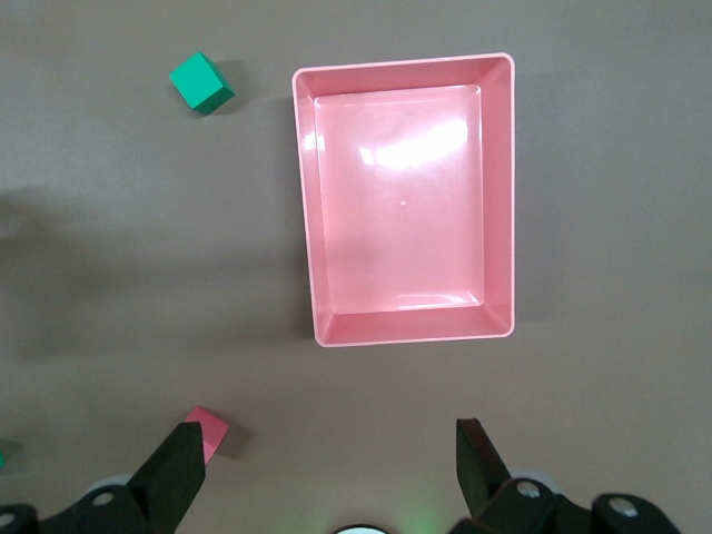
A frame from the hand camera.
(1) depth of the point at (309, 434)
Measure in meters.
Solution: 0.663 m from the camera.
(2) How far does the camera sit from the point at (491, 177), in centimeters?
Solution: Its depth is about 55.0 cm.
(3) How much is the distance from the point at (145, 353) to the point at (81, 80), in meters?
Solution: It's about 0.387 m.
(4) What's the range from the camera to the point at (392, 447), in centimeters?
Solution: The camera is 66.4 cm from the point at (392, 447).
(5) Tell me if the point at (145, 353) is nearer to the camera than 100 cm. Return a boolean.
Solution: True
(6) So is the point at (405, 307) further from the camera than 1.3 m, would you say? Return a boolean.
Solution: False
